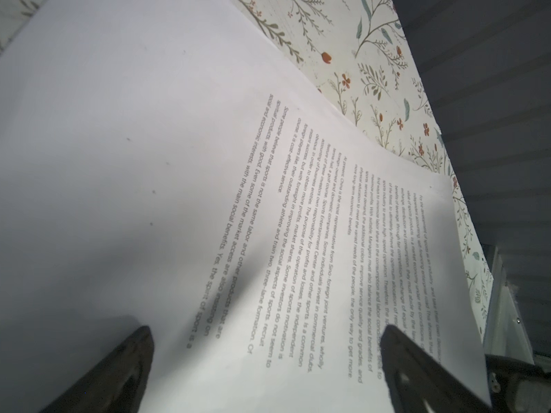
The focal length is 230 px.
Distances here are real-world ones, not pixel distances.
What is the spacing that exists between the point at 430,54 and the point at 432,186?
0.20 meters

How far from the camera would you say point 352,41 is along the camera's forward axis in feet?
0.71

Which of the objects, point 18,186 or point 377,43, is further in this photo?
point 377,43

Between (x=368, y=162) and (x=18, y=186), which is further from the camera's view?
(x=368, y=162)

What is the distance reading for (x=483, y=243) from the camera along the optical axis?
0.45 metres

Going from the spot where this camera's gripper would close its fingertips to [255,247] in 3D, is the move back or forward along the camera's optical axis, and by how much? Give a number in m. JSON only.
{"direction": "forward", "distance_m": 0.038}

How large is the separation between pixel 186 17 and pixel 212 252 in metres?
0.12

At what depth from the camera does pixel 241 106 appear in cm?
13.7

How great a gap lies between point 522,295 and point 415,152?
1.388 ft

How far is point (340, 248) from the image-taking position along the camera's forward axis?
0.17 m

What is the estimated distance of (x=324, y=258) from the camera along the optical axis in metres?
0.16

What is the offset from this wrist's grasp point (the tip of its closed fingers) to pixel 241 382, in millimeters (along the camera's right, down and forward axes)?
(-13, 34, 24)

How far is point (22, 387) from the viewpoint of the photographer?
0.07 m

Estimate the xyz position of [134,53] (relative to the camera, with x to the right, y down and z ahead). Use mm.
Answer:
(-65, -66, 104)

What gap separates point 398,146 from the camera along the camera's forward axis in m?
0.25

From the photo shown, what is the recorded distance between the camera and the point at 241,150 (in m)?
0.13

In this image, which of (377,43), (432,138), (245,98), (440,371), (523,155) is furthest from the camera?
(523,155)

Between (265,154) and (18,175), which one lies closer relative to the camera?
(18,175)

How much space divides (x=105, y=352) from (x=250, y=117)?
126 millimetres

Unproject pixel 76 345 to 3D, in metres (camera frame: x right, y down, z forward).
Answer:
(-0.073, 0.048, 0.082)

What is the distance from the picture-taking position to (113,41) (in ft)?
0.33

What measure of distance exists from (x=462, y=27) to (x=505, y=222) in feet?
0.99

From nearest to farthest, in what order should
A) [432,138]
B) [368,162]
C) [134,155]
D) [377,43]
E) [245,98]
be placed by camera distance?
[134,155], [245,98], [368,162], [377,43], [432,138]

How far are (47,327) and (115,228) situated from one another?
0.04 metres

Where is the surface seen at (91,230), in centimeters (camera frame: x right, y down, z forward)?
(-7.2, 0.9, 8.8)

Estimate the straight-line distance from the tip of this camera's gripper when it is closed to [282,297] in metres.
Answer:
0.05

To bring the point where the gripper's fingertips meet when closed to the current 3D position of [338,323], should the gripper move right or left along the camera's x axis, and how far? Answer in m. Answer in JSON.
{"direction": "right", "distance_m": 0.048}
